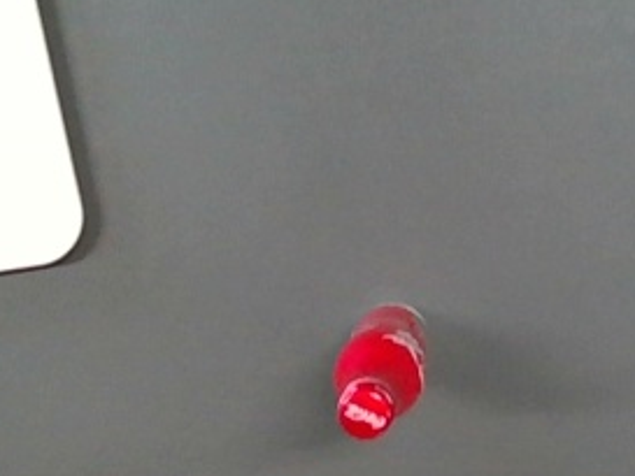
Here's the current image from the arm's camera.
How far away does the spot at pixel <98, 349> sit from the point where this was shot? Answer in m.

0.646 metres from the camera.

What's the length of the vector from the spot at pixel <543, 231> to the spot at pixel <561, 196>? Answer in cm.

Roughly 2.6 centimetres.

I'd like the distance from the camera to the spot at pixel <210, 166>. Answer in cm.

62.6 centimetres from the camera.

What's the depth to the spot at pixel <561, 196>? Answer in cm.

Maybe 59.5 centimetres.

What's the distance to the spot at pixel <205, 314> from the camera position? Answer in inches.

The spot at pixel <205, 314> sits about 25.0 inches away.

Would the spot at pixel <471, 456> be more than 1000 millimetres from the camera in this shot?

No.

